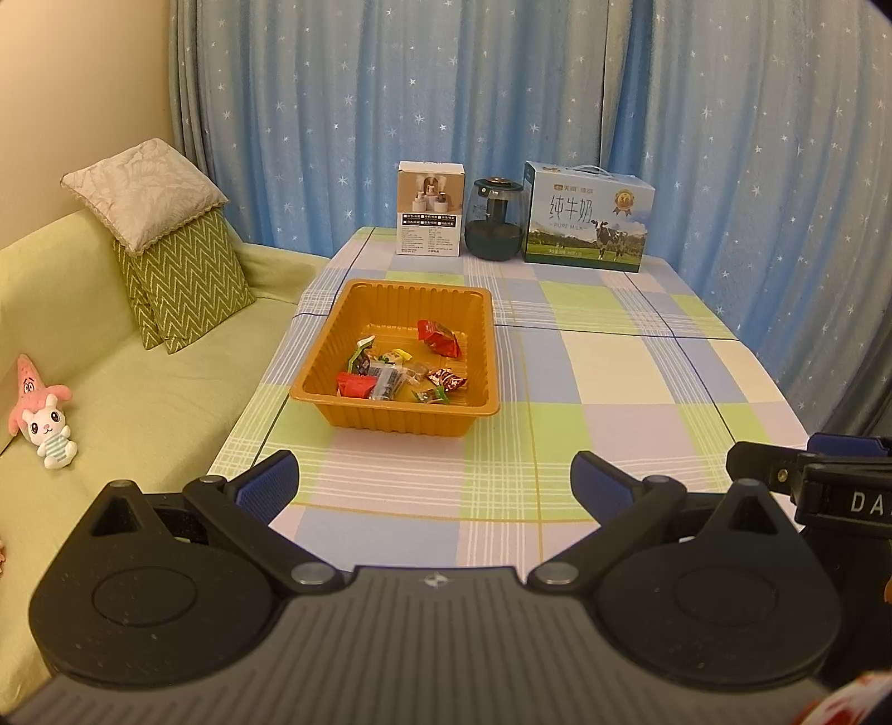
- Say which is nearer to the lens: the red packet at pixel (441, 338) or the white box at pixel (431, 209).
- The red packet.
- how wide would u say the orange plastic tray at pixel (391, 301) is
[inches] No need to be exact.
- 8 inches.
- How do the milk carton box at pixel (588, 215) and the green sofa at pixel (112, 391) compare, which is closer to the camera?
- The milk carton box.
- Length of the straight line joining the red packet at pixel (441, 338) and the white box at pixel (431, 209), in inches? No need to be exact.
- 15 inches.
